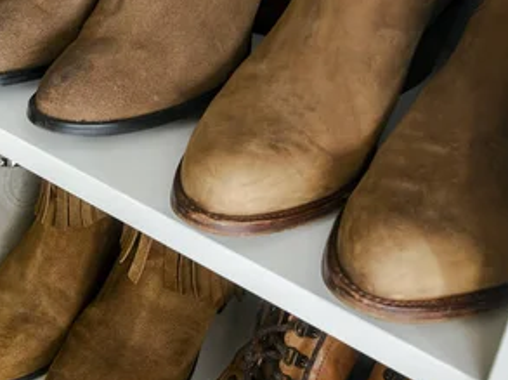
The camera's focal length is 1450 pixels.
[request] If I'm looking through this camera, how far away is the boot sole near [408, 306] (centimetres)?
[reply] 85.7
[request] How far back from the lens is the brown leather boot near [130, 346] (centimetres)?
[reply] 115.7
